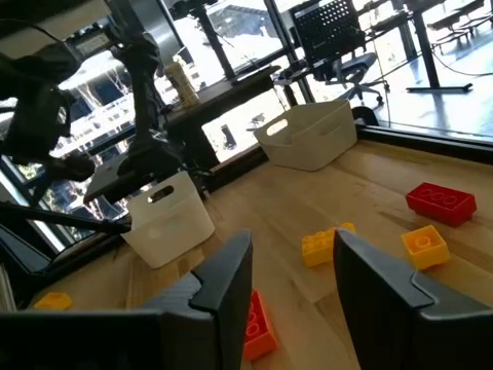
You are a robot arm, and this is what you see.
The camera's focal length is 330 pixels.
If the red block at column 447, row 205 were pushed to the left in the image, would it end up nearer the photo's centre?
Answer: Yes
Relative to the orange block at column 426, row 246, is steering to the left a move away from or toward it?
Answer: Away from
